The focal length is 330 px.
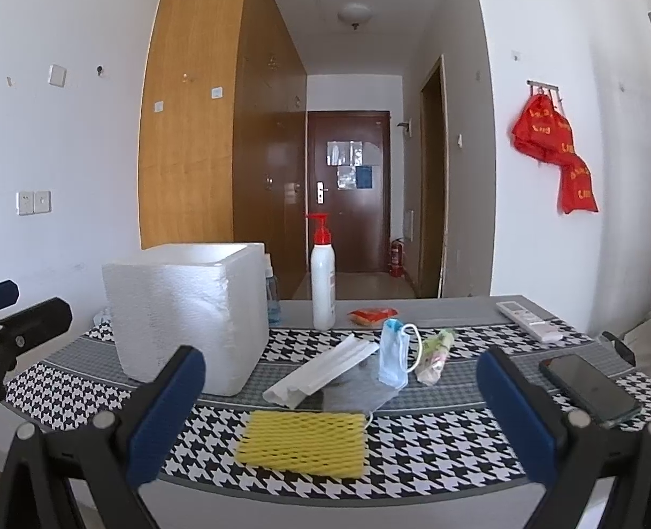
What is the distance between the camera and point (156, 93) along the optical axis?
57.84 inches

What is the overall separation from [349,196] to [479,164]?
2515 mm

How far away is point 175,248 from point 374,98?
3.919m

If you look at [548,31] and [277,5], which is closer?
[548,31]

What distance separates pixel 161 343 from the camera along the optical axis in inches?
13.78

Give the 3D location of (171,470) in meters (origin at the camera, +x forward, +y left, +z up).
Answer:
(0.231, 0.141, -0.187)

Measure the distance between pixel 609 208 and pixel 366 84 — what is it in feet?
10.791

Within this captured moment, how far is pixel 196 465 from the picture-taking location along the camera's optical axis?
0.797 ft

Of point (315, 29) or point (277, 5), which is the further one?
point (315, 29)

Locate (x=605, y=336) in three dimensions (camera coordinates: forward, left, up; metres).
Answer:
(1.294, -1.549, -0.418)

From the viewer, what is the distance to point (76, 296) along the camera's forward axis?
113.0 centimetres

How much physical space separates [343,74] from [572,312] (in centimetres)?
370.3

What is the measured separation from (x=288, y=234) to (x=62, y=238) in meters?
2.103

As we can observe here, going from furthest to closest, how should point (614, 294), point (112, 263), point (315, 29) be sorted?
point (315, 29) > point (614, 294) > point (112, 263)

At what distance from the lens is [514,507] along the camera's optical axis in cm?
17.5

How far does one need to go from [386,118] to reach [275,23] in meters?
2.108

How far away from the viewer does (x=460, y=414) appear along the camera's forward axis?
0.310m

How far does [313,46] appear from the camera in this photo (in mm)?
2860

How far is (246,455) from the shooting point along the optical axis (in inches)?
9.87

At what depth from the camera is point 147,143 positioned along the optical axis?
1.534 metres

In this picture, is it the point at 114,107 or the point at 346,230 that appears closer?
the point at 114,107

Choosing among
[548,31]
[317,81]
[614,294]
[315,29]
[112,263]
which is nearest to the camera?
[112,263]

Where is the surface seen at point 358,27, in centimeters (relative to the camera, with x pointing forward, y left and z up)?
(242.6, -28.0, 217.8)
